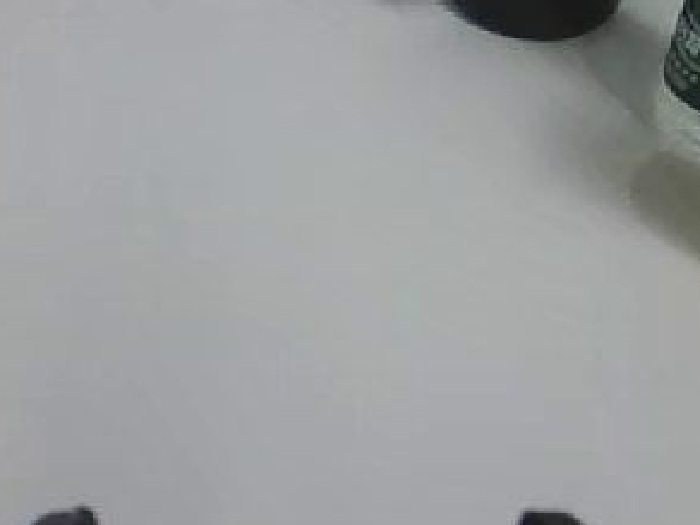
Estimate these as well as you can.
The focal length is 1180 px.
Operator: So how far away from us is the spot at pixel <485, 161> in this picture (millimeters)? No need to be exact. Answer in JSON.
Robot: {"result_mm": 529}
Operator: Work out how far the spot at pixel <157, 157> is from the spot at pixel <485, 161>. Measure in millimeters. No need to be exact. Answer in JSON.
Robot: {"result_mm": 146}
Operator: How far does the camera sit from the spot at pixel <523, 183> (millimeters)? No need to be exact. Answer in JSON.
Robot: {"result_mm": 521}
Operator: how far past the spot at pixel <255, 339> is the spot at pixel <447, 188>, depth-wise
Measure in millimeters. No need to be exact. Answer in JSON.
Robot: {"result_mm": 68}
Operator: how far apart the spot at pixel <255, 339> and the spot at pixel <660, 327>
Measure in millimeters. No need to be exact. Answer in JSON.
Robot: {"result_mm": 157}
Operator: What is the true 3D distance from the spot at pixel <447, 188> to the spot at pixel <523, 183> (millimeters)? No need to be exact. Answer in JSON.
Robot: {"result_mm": 34}
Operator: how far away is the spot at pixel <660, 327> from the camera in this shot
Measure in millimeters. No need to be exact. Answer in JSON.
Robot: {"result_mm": 465}
